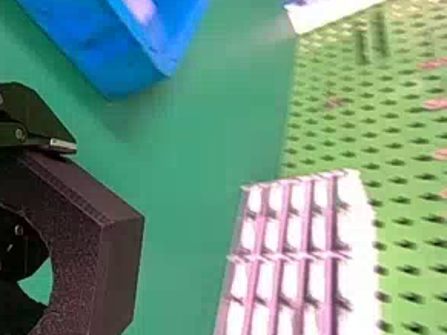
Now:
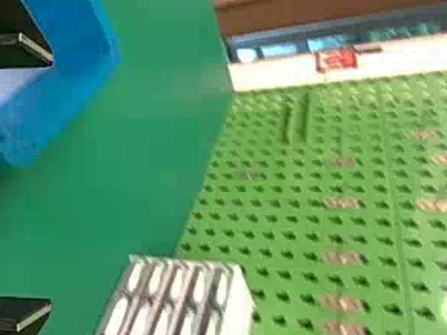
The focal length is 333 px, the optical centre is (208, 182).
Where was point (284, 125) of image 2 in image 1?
[361, 48]
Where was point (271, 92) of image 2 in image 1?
[337, 23]
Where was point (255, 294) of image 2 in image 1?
[370, 205]
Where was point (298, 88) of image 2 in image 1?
[366, 10]
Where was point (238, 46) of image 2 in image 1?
[282, 3]
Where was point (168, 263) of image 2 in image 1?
[282, 183]
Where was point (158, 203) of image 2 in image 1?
[256, 140]
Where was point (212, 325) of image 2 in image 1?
[343, 219]
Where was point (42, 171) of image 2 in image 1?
[165, 106]
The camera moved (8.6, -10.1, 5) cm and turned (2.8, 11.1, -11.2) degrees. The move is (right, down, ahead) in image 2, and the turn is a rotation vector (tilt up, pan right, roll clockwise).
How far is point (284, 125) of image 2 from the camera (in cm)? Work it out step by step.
Same point in image 1: (361, 48)
Lens distortion: small
Without the rotation = (361, 48) rotated by (-2.8, -11.1, 11.2) degrees = (306, 98)
Disparity in y = 98 - 125 = -27 px
Pixels from centre = 98 - 182 = -84 px
Depth = (focal length * move down - pixels from centre * move ahead) / disparity = (333 * (-10.1) - (-84) * 5) / (-27) = (-3363.3 - (-420)) / (-27) = -2943.3 / (-27) = 109.0 cm
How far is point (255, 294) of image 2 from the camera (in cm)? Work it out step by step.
Same point in image 1: (370, 205)
Lens distortion: small
Without the rotation = (370, 205) rotated by (-2.8, -11.1, 11.2) degrees = (289, 242)
Disparity in y = 242 - 294 = -52 px
Pixels from centre = 242 - 182 = 60 px
Depth = (focal length * move down - pixels from centre * move ahead) / disparity = (333 * (-10.1) - 60 * 5) / (-52) = (-3363.3 - 300) / (-52) = -3663.3 / (-52) = 70.4 cm
